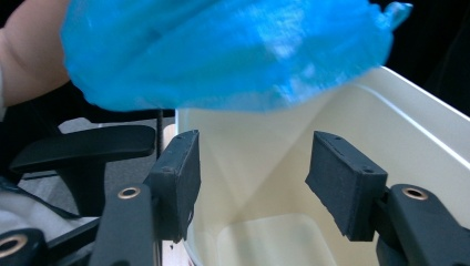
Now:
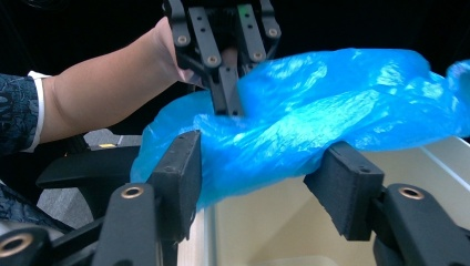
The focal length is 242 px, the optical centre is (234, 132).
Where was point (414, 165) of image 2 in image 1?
[372, 111]
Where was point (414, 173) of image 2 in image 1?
[372, 118]
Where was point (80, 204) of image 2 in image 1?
[61, 195]
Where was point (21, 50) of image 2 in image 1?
out of view
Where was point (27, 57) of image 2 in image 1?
out of view
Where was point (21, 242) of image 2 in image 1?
on the gripper
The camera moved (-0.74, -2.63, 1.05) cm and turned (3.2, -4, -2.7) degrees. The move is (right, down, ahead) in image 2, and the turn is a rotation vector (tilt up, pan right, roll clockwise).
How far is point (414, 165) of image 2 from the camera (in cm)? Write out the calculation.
Match in image 1: (372, 111)
Lens distortion: small
With the camera's turn undone = (372, 111) rotated by (-3.2, 4, 2.7) degrees = (396, 131)
Parallax in y = 131 - 165 = -34 px
Pixels from centre = 131 - 132 = -1 px
Depth = (focal length * move down - pixels from centre * move ahead) / parallax = (242 * (-2.63) - (-1) * 1.05) / (-34) = (-636.46 - (-1.05)) / (-34) = -635.41 / (-34) = 18.7 cm
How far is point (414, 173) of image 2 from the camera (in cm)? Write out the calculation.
Match in image 1: (372, 118)
Lens distortion: small
With the camera's turn undone = (372, 118) rotated by (-3.2, 4, 2.7) degrees = (395, 138)
Parallax in y = 138 - 173 = -35 px
Pixels from centre = 138 - 132 = 6 px
Depth = (focal length * move down - pixels from centre * move ahead) / parallax = (242 * (-2.63) - 6 * 1.05) / (-35) = (-636.46 - 6.3) / (-35) = -642.76 / (-35) = 18.4 cm
